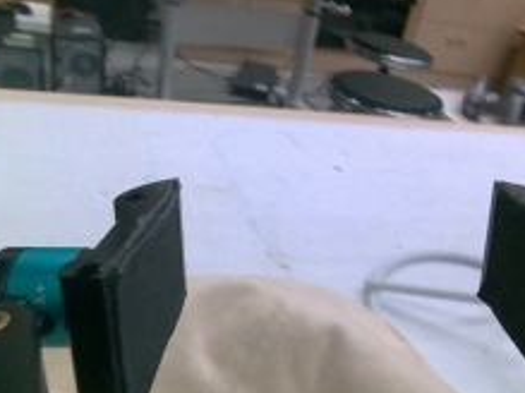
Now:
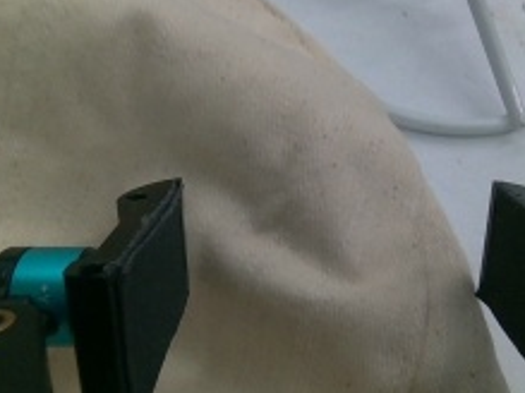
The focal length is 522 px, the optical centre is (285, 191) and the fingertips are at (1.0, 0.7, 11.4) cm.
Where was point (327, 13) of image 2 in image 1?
[427, 342]
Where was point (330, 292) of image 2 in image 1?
out of view
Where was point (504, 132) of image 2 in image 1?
out of view
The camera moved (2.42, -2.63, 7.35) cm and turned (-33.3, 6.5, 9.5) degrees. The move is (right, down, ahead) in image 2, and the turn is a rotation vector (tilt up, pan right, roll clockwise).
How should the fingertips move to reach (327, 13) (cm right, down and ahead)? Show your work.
Match in image 1: (427, 342)
Lens distortion: small
With the camera's turn undone = (427, 342) rotated by (33.3, -6.5, -9.5) degrees = (362, 10)
Parallax in x = 362 - 327 = 35 px
Pixels from centre = 362 - 285 = 77 px
Depth = (focal length * move right - pixels from centre * move ahead) / parallax = (522 * 2.42 - 77 * 7.35) / 35 = (1263.24 - 565.95) / 35 = 697.29 / 35 = 19.9 cm
Right of the camera = (x - centre x) * depth / focal length = (327 - 285) * 19.9 / 522 = 1.6 cm
Down from the camera = (y - centre y) * depth / focal length = (13 - 191) * 19.9 / 522 = -6.8 cm
Offset = (right, down, depth) - fingertips = (1.6, -6.8, 19.9) - (1.0, 0.7, 11.4) = (0.6, -7.5, 8.5) cm
Between the fingers? no
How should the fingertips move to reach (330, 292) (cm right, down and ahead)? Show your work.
Match in image 1: out of view, so can't triangulate
Depth ≈ 8.8 cm
Right of the camera = (x - centre x) * depth / focal length = (330 - 285) * 8.8 / 522 = 0.8 cm
Down from the camera = (y - centre y) * depth / focal length = (292 - 191) * 8.8 / 522 = 1.7 cm
Offset = (right, down, depth) - fingertips = (0.8, 1.7, 8.8) - (1.0, 0.7, 11.4) = (-0.2, 1.0, -2.6) cm
Between the fingers? maybe
